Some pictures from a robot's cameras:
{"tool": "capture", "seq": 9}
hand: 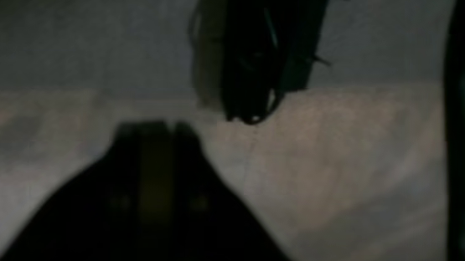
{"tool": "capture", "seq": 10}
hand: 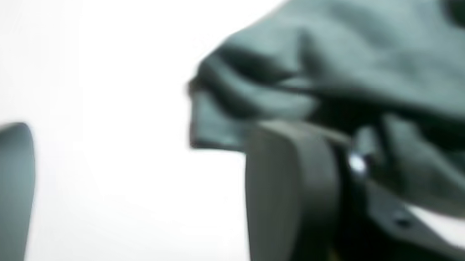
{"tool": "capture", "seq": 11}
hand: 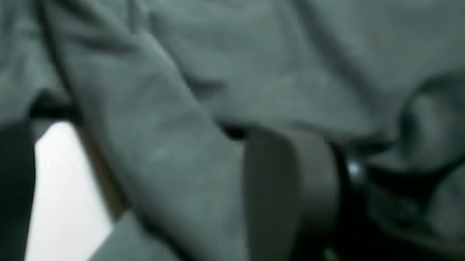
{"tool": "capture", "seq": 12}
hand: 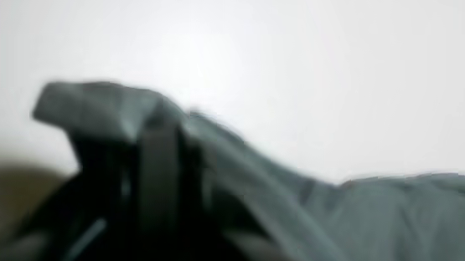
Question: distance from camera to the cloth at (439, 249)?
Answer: 10.8 in.

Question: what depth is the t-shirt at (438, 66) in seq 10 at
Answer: 12.6 in.

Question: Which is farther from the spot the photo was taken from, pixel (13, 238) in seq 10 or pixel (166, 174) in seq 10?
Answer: Pixel (166, 174) in seq 10.

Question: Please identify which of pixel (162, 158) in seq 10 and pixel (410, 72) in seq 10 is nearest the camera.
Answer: Pixel (162, 158) in seq 10.

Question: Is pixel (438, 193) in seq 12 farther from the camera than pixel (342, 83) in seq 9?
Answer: No.

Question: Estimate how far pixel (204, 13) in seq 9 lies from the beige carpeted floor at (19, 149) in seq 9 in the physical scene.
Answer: 13.5 in.

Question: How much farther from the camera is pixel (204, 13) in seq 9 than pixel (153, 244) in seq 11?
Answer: 15.3 in.

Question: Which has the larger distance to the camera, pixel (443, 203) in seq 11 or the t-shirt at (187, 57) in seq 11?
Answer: Pixel (443, 203) in seq 11.

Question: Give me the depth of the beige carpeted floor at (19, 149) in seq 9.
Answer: 25.8 in.

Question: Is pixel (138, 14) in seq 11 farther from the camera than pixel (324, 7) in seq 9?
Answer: No.

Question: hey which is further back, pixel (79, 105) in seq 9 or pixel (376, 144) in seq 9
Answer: Pixel (376, 144) in seq 9.

